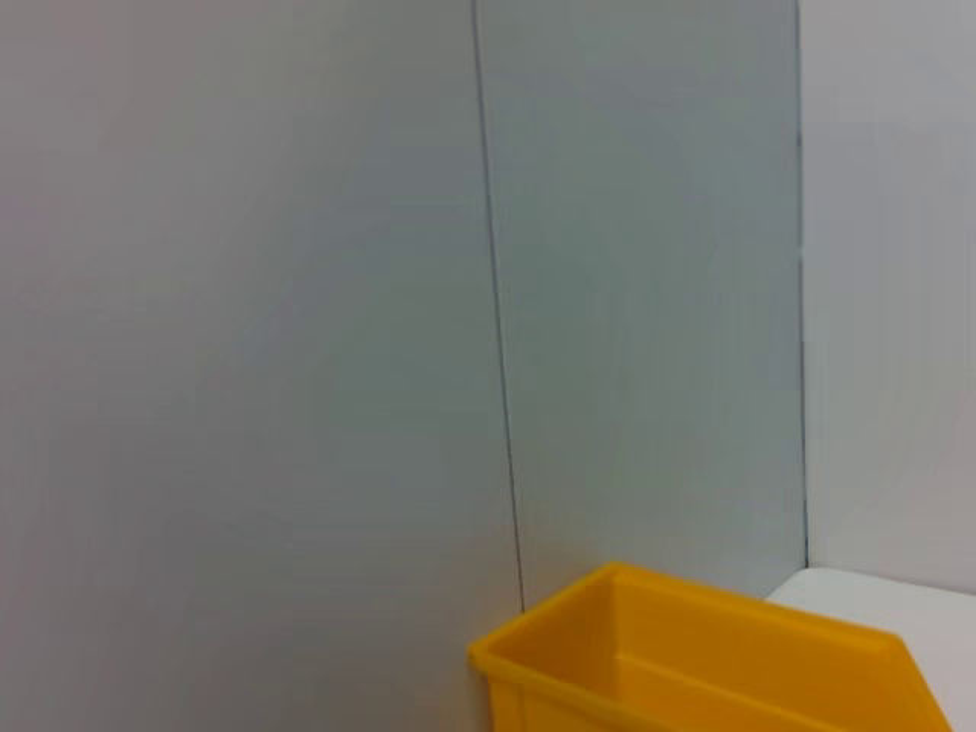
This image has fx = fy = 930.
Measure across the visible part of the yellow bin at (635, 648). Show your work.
True span ≈ 22.4 cm
Edges: (471, 648), (905, 648)
Span in pixels = 905 − 471 = 434 px
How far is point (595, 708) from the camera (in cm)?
45.6
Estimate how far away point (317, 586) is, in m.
0.432
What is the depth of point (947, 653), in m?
0.691
